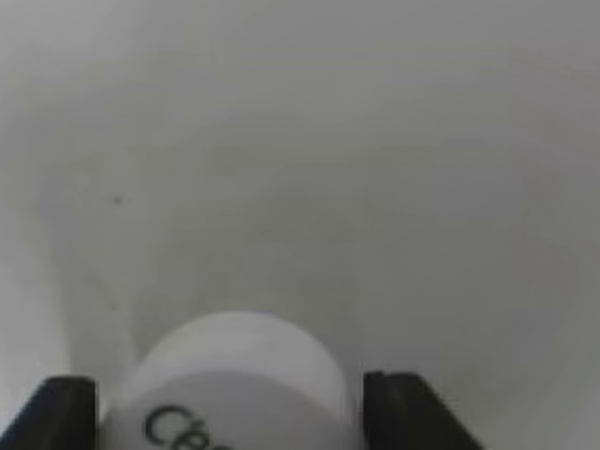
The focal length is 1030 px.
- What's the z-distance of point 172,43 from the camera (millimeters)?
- 118 mm
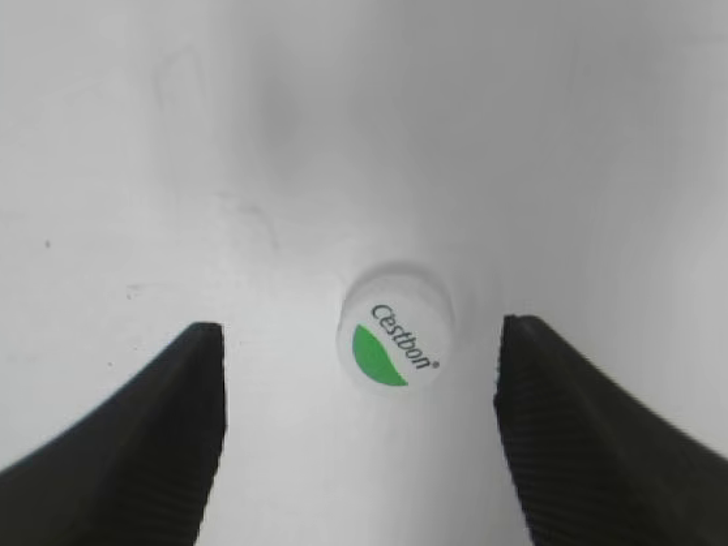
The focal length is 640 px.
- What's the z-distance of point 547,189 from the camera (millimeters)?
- 168 mm
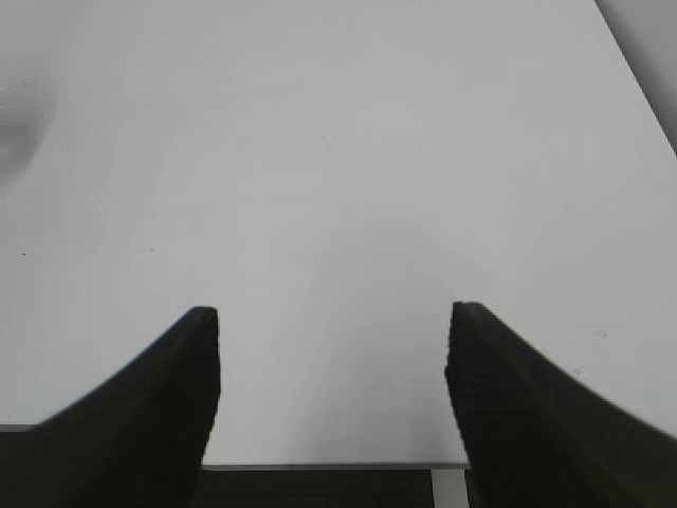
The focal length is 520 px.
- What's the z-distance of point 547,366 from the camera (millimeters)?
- 90 mm
